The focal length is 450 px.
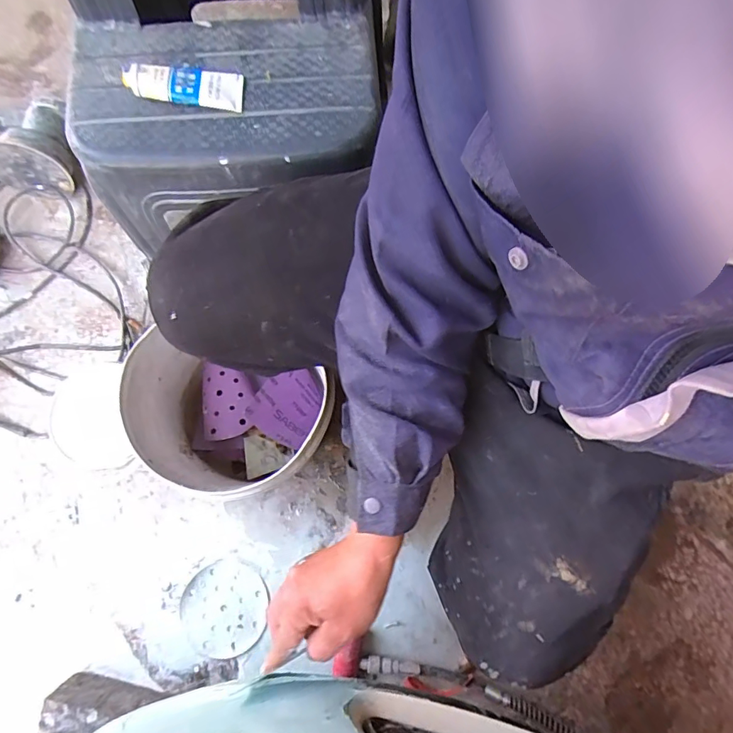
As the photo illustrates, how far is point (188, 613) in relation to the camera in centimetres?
73.8

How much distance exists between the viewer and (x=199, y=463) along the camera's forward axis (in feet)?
2.264

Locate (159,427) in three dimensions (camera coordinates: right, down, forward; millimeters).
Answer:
(-285, 85, 622)

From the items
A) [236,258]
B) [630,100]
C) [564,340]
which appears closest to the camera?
[630,100]

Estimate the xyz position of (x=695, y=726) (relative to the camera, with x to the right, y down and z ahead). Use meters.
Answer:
(0.526, 0.576, 0.719)

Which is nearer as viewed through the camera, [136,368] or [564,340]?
[564,340]

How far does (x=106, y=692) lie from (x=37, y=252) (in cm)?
79.1

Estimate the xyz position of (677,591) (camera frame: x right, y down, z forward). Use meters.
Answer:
(0.524, 0.378, 0.757)

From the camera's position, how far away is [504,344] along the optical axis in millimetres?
396

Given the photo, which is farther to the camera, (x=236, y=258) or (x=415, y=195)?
(x=236, y=258)

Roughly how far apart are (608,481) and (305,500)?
0.500 metres

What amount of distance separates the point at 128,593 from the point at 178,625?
0.099 meters

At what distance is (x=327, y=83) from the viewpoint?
57.8cm

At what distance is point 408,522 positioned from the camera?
40.6 centimetres

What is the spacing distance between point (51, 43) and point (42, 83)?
134 millimetres

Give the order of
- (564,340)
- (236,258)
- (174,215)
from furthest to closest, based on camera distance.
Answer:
1. (174,215)
2. (236,258)
3. (564,340)

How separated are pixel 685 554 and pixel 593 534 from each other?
490 mm

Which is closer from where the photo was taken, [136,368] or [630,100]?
[630,100]

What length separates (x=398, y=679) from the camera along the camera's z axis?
27.20 inches

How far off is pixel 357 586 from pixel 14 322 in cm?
85.4

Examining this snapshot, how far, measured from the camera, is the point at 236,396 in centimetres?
70.3

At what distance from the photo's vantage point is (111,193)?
608mm

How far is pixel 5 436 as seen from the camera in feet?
2.624
